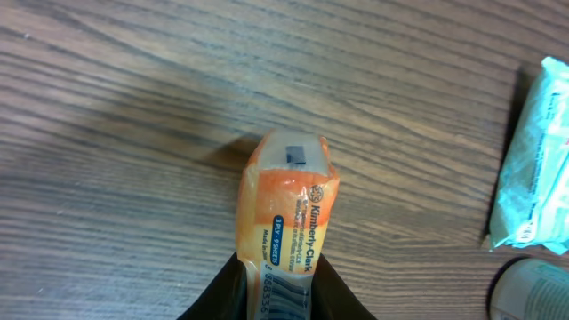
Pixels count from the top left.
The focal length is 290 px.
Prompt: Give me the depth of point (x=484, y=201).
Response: Roughly 20.6 centimetres from the viewpoint.

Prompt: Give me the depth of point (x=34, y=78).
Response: Roughly 12.0 centimetres from the viewpoint.

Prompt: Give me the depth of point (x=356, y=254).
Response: Roughly 18.0 centimetres from the viewpoint.

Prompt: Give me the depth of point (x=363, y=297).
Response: Roughly 18.6 centimetres from the viewpoint.

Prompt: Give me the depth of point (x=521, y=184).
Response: Roughly 19.2 centimetres from the viewpoint.

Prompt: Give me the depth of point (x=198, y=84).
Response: Roughly 14.0 centimetres from the viewpoint.

